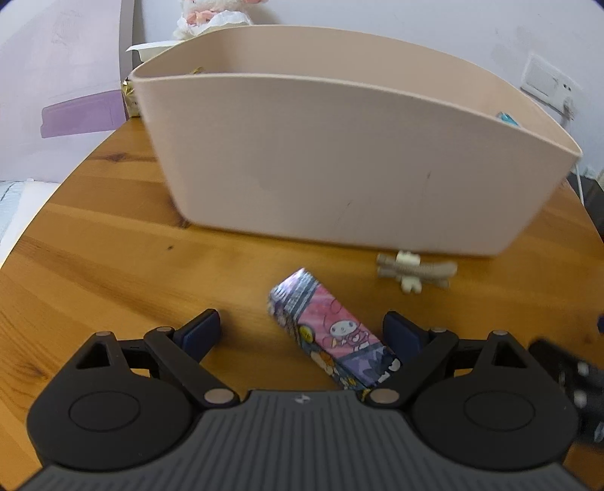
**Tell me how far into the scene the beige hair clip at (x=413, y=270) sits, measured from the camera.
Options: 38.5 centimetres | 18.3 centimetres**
18.3 centimetres

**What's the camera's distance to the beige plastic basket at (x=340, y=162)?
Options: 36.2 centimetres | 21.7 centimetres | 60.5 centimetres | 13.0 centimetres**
13.0 centimetres

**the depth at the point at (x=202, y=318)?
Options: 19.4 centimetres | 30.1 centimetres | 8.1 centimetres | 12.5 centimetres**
12.5 centimetres

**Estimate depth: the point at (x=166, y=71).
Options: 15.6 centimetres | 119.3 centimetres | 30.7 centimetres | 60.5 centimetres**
15.6 centimetres

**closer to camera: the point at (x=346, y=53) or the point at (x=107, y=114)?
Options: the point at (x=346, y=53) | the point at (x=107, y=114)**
the point at (x=346, y=53)

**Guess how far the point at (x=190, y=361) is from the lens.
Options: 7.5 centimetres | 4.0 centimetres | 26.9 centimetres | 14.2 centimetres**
7.5 centimetres

